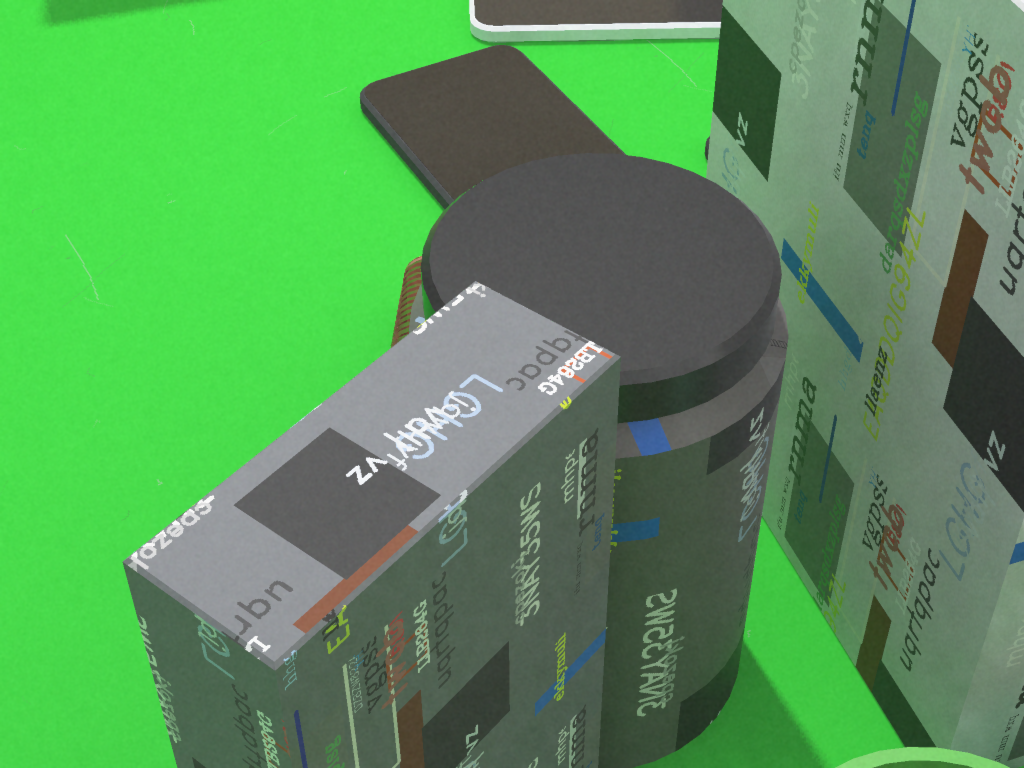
Measured from the camera, is point (276, 630) farther than point (265, 212)? Reply YES or NO.
=> NO.
Which is farther away in this picture, point (999, 613) or point (797, 365)? Tell me briefly.
=> point (797, 365)
distance from camera to point (146, 233) in centimeters? Tell me briefly.
=> Around 59.8 centimeters.
